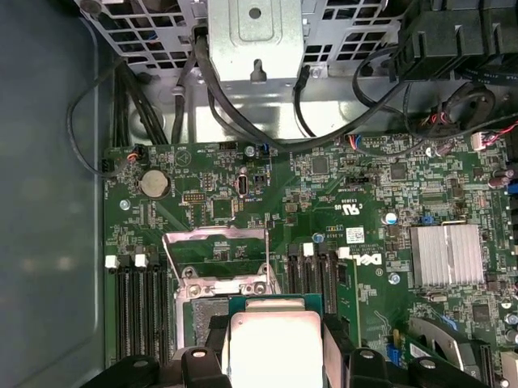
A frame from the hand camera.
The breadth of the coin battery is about 2.3 centimeters.
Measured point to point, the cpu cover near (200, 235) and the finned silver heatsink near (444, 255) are 17.4 centimeters apart.
